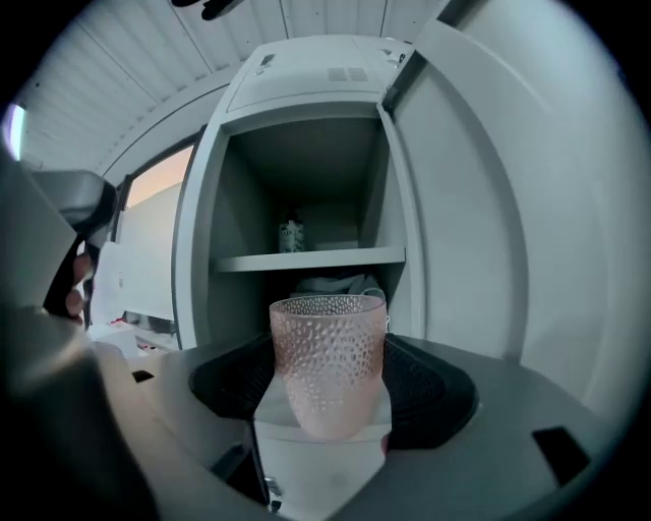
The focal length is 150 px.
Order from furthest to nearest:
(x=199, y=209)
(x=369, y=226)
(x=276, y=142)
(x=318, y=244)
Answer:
(x=318, y=244)
(x=369, y=226)
(x=276, y=142)
(x=199, y=209)

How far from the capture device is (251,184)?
315 millimetres

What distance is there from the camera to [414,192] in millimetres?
140

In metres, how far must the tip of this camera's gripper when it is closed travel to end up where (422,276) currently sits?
0.111

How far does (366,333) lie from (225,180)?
311 millimetres

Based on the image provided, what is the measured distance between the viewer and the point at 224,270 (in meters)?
0.199

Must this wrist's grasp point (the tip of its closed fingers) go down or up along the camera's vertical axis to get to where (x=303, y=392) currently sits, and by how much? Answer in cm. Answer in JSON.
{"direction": "down", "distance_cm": 2.1}

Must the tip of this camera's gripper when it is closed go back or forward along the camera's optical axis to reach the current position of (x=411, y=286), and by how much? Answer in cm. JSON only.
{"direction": "forward", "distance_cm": 3.4}

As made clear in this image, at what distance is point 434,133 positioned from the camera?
9.9 cm

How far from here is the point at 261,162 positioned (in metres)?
0.279

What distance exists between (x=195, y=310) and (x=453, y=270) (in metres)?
0.264

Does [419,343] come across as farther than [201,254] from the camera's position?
No

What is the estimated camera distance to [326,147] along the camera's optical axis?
26.5 cm

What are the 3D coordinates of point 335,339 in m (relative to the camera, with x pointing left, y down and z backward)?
(-0.005, 0.036, -0.065)

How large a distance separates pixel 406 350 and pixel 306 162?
1.203ft

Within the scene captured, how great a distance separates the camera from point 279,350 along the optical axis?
76 millimetres

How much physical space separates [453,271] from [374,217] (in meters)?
0.247

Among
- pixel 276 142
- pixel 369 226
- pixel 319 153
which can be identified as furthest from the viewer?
pixel 369 226

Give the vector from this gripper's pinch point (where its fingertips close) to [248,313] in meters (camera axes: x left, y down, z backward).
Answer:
(0.153, 0.060, -0.190)

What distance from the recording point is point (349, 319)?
66mm

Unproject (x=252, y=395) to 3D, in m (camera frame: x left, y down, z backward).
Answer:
(0.037, 0.070, -0.060)

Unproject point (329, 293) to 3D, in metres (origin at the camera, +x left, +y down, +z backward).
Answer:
(-0.011, 0.076, -0.349)

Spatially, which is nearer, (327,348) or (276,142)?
(327,348)

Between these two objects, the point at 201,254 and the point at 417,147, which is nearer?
the point at 417,147

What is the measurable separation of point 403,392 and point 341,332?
0.154 ft

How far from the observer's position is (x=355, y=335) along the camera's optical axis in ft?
0.219

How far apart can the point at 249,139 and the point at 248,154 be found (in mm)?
39
